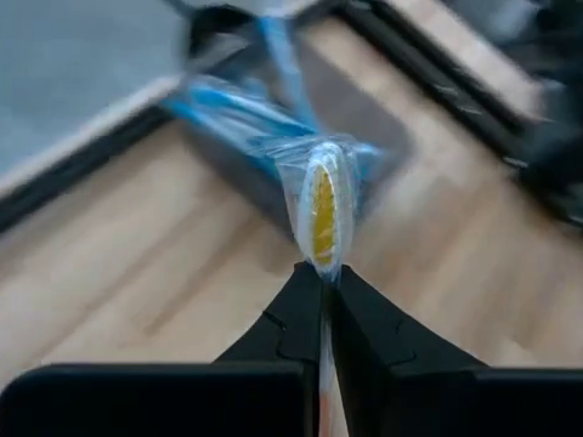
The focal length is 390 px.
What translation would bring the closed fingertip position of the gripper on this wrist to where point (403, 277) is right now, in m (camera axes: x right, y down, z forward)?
(0.106, 0.040, 0.294)

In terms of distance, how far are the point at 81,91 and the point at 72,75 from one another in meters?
0.070

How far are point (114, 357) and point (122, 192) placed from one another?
14.1 cm

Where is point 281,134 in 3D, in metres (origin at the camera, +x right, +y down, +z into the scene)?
(-0.009, -0.075, 0.353)

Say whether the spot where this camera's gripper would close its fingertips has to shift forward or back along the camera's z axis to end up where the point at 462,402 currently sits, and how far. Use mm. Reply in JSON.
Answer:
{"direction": "back", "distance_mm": 71}

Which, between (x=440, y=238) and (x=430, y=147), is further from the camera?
(x=430, y=147)

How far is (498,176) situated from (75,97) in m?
1.319

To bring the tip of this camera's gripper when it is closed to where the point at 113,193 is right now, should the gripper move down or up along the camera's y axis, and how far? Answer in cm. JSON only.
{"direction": "up", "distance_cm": 4.2}

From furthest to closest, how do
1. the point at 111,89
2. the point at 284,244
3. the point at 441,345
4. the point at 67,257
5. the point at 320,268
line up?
1. the point at 111,89
2. the point at 284,244
3. the point at 67,257
4. the point at 320,268
5. the point at 441,345

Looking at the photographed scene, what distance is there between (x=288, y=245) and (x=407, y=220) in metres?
0.143

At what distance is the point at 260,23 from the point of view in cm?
37.3

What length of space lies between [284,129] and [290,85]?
4.8cm

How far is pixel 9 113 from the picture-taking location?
3.971 ft

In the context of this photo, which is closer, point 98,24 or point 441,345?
point 441,345

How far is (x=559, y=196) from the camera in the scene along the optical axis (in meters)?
0.495

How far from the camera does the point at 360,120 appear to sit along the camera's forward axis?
0.467 m

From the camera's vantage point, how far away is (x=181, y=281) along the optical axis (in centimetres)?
33.5

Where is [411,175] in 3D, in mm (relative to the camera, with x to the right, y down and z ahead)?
(139, -50, 461)

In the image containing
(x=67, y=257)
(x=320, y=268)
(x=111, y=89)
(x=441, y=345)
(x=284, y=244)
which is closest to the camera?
(x=441, y=345)

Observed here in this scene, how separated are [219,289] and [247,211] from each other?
8.0 cm

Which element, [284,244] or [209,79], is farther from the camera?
[284,244]

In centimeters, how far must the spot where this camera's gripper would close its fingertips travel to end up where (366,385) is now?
4.3

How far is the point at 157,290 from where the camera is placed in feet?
1.070

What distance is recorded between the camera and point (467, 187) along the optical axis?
0.480 meters

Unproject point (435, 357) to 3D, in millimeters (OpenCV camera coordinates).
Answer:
(22, 21, 60)

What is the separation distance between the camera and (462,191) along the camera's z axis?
1.555 feet

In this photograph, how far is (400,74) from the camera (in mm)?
523
